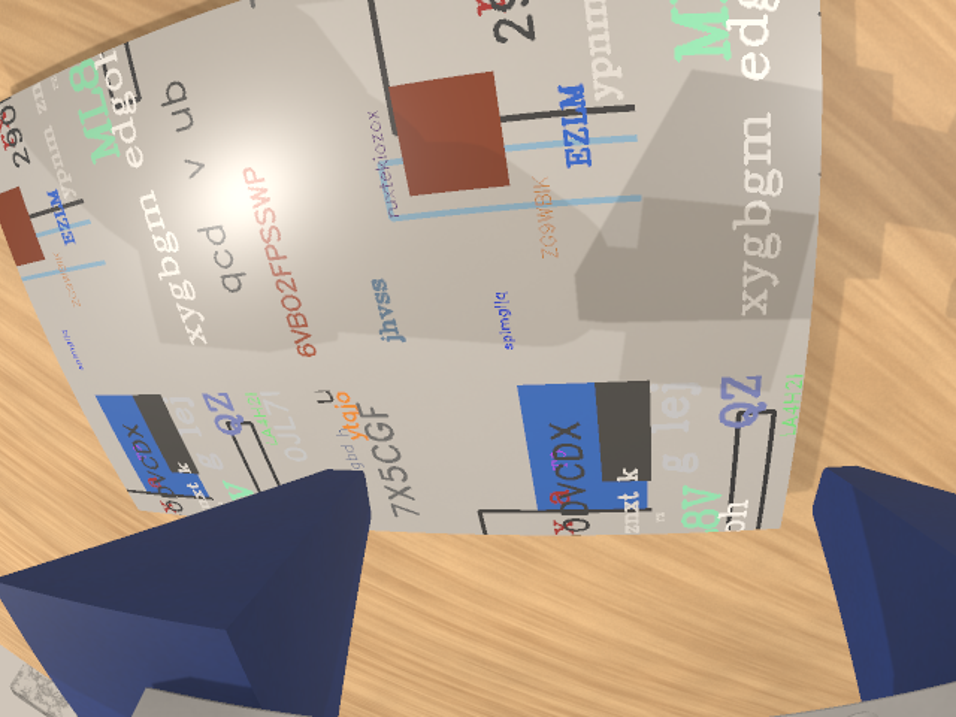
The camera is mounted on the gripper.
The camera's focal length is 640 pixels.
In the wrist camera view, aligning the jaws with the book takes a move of 2.8 centimeters left and 2.5 centimeters up.
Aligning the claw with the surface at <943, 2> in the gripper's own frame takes 6.6 centimeters right and 7.9 centimeters up.
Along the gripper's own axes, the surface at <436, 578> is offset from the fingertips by 3.9 centimeters left, 8.4 centimeters down and 6.8 centimeters forward.
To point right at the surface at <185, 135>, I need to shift 7.8 centimeters left and 5.1 centimeters up.
